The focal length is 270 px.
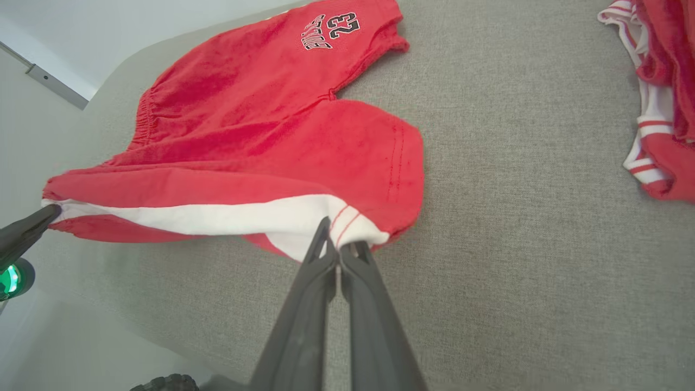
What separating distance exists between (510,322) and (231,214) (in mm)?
188

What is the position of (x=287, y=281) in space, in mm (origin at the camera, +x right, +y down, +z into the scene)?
(-48, 51, 206)

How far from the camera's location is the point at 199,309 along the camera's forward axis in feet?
0.761

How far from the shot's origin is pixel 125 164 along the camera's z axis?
25.3cm

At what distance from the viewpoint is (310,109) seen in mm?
251

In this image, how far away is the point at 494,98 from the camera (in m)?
0.205

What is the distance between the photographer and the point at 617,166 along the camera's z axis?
162 mm

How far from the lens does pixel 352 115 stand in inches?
8.91

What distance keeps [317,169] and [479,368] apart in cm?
18.0

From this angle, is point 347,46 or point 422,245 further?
point 347,46

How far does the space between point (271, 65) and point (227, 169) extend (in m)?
0.149

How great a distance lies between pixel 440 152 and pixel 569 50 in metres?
0.136

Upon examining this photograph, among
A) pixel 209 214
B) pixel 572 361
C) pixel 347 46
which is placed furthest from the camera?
pixel 347 46

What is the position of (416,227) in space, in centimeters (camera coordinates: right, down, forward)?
(4.8, 0.8, 18.8)

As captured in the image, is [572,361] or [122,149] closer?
[572,361]

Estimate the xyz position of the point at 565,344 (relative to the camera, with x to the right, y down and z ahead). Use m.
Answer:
(0.122, 0.073, 0.144)

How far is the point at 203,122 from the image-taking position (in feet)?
0.961

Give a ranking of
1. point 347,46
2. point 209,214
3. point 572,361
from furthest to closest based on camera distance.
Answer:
point 347,46 > point 209,214 > point 572,361

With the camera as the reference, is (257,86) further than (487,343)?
Yes

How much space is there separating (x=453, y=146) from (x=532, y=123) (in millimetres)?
57

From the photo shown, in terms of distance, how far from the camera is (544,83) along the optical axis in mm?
197

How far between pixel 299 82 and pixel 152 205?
0.590 feet

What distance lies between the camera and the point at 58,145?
411 mm
